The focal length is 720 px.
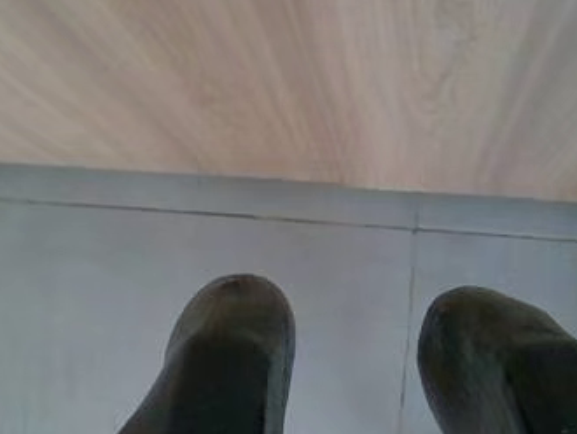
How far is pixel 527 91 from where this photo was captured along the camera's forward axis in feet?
1.357

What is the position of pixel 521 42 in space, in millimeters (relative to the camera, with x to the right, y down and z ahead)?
(118, -88, 360)

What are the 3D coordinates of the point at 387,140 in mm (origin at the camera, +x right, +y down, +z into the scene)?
(73, -56, 527)

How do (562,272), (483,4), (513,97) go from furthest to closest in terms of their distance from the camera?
1. (562,272)
2. (513,97)
3. (483,4)

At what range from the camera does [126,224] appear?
0.722m

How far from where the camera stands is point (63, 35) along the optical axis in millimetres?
411

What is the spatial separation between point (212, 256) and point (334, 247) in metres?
0.121

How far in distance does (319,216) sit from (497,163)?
19.5cm

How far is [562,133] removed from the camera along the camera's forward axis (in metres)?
0.471

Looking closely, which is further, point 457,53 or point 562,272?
point 562,272

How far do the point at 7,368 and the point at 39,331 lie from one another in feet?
0.158

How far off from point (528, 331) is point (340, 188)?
62.0 cm

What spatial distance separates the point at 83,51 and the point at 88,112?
113 millimetres

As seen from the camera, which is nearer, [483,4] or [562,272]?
[483,4]

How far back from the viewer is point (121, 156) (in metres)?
0.655

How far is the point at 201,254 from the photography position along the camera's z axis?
0.700 meters

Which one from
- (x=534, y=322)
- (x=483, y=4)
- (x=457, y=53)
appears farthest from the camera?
(x=457, y=53)

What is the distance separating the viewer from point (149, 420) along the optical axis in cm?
6.5

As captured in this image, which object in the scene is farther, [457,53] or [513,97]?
[513,97]

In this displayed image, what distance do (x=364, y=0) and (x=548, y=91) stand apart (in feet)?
0.456

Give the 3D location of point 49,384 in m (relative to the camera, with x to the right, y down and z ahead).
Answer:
(-0.237, 0.166, 0.697)

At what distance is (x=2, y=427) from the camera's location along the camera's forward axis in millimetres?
694

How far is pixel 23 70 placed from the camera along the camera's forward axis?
1.549 feet
